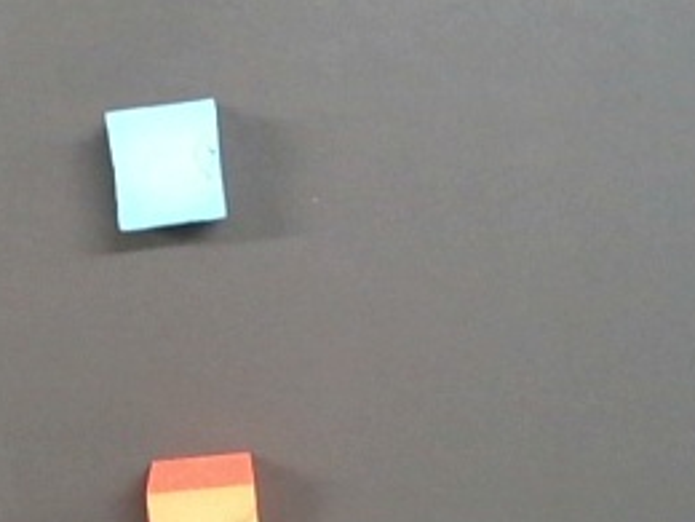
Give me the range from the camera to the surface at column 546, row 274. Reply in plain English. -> Seen from the camera, the surface at column 546, row 274 lies at a depth of 25 inches.
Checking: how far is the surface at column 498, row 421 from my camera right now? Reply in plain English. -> From the viewpoint of this photo, the surface at column 498, row 421 is 25 inches away.
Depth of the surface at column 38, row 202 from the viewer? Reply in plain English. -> The image puts the surface at column 38, row 202 at a depth of 23 inches.
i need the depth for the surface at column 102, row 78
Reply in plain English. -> The estimated depth of the surface at column 102, row 78 from the camera is 23 inches.
